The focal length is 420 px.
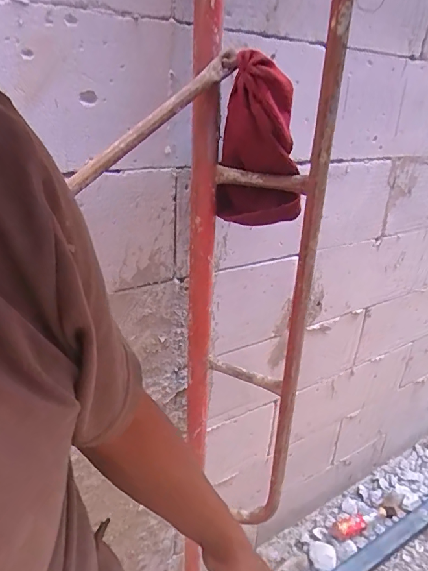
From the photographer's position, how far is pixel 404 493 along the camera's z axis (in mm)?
1465

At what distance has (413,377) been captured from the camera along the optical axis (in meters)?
1.404

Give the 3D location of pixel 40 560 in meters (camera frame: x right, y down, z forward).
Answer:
(-0.080, 0.127, 0.195)

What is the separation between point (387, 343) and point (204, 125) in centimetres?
91.6

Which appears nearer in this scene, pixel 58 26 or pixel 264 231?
pixel 58 26

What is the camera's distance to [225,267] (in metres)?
0.826

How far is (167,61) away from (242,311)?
49.1 cm

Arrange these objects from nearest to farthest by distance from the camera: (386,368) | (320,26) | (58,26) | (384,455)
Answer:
(58,26) < (320,26) < (386,368) < (384,455)

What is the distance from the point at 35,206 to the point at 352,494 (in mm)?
1591

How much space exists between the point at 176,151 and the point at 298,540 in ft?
4.131

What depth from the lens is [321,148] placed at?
21.58 inches

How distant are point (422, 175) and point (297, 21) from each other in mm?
525

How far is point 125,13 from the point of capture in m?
0.530

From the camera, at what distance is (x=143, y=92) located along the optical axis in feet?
1.938

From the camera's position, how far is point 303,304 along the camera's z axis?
2.082 feet

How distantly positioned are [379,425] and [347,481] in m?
0.217

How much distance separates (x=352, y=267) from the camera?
1.011 m

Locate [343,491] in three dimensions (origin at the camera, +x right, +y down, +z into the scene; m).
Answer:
(0.435, 0.693, 1.426)

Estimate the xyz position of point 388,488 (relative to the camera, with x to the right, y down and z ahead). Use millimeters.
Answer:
(609, 709, 1476)

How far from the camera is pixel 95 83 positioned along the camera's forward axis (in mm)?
554

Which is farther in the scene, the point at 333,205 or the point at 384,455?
the point at 384,455

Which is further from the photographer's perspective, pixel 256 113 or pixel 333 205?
pixel 333 205

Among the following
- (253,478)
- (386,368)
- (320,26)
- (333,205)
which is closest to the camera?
(320,26)
